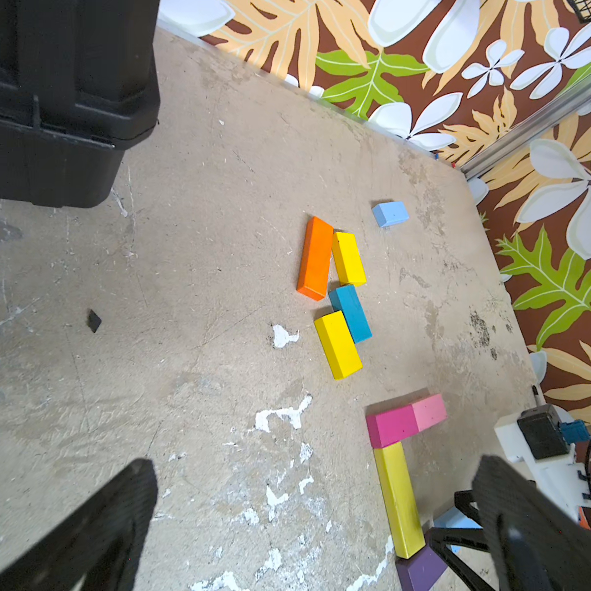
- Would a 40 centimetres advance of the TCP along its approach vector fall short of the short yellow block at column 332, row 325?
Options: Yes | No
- No
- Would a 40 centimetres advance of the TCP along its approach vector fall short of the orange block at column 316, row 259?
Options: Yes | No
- No
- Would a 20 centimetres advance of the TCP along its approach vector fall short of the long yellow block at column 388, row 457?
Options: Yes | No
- No
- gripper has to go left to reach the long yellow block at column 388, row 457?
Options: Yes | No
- No
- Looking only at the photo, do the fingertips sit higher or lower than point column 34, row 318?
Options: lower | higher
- lower
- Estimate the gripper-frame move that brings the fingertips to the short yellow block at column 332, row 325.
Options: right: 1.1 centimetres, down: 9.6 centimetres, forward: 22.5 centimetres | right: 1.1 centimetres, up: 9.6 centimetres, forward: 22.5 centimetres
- right: 1.1 centimetres, down: 9.6 centimetres, forward: 22.5 centimetres
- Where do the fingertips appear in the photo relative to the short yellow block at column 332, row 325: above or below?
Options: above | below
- below
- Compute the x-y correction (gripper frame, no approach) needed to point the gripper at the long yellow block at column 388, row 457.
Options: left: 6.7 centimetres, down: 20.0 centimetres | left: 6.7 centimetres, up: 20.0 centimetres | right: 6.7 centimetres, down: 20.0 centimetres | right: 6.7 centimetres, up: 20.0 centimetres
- right: 6.7 centimetres, down: 20.0 centimetres
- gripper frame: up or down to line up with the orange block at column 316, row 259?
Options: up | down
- down
